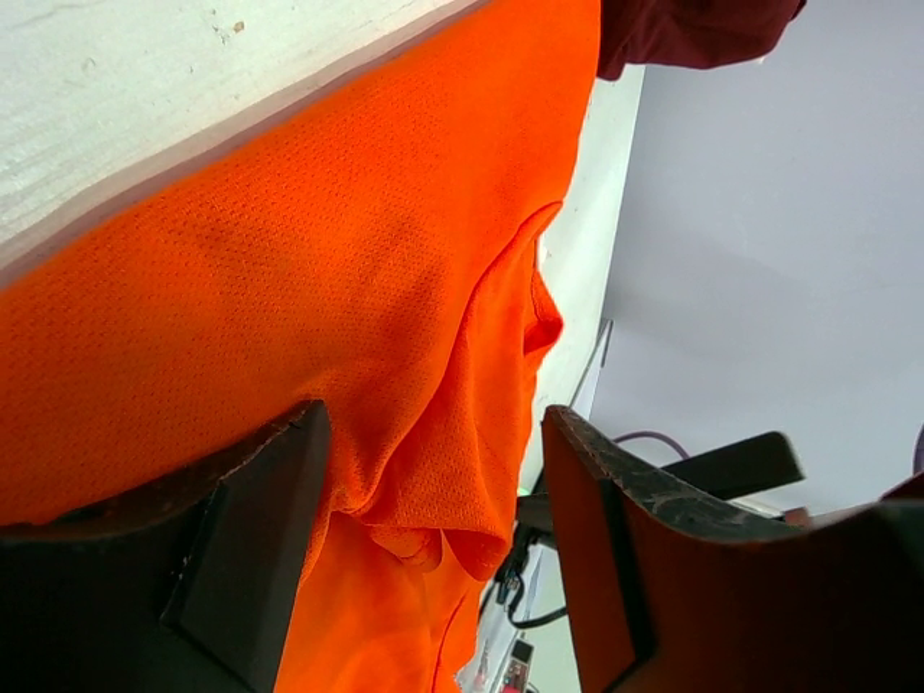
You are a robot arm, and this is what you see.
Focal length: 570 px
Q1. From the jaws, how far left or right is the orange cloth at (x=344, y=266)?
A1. 1.9 cm to the left

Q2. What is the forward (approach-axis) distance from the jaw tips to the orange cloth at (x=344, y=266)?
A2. 1.4 cm

